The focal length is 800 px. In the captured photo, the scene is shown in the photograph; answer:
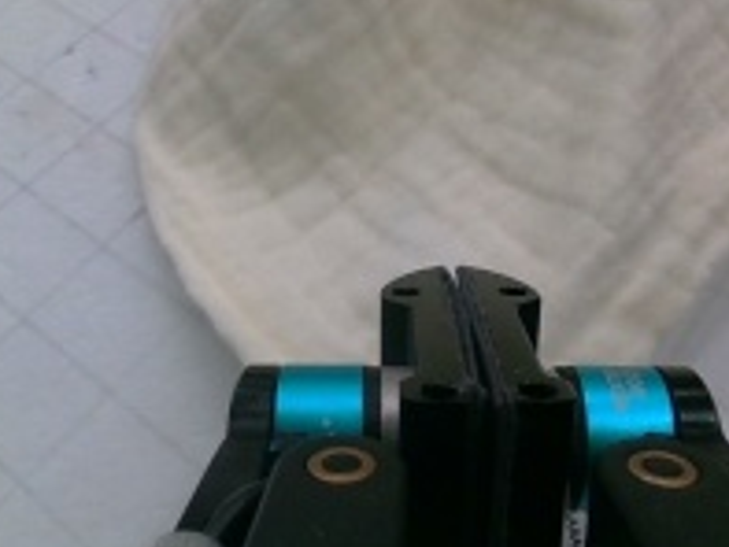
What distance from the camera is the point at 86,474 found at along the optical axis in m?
0.13

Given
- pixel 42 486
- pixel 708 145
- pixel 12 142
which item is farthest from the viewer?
pixel 12 142

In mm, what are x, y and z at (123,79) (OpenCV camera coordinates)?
(-54, -43, 181)

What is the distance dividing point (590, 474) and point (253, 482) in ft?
0.10

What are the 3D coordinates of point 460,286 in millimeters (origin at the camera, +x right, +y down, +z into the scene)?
(13, 2, 109)

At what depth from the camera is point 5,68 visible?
7.23 inches

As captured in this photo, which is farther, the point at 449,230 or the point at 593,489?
the point at 449,230

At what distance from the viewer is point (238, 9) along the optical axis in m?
0.15

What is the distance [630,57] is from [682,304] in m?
0.05

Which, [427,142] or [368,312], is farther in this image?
[427,142]

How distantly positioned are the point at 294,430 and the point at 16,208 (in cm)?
10.4

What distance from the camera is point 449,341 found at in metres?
0.09

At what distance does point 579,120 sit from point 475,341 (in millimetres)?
72

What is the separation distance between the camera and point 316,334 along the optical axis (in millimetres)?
127

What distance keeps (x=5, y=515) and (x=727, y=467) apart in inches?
4.18

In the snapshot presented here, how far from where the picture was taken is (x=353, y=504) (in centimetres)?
6.6

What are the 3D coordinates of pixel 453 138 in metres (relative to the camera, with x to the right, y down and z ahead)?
(0.017, -0.026, 0.155)

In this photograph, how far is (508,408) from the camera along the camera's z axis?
77mm

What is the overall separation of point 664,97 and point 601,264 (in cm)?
4.0

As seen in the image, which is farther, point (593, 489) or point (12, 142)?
point (12, 142)

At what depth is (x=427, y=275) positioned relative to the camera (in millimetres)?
106

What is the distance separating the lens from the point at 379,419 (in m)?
0.08

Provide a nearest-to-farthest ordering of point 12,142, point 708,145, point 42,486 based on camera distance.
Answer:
point 42,486, point 708,145, point 12,142
